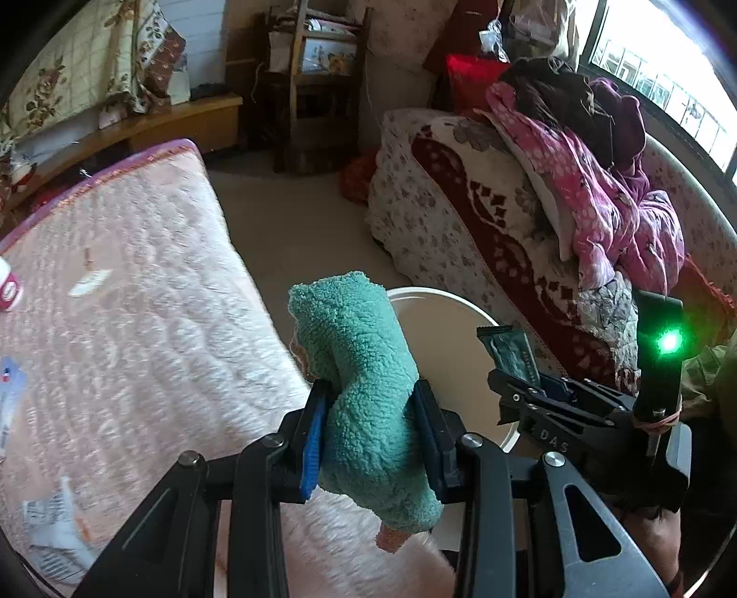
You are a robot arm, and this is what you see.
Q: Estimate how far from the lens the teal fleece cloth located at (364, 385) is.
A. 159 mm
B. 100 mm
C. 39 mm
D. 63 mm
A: B. 100 mm
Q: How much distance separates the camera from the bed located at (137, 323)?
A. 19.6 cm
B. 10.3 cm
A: A. 19.6 cm
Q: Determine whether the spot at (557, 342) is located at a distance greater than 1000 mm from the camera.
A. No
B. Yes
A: A. No
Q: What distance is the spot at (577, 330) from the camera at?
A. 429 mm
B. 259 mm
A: A. 429 mm
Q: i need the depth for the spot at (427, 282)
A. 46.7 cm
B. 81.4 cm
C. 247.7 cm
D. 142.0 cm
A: B. 81.4 cm
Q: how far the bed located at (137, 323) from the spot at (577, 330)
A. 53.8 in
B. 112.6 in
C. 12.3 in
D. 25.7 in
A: D. 25.7 in
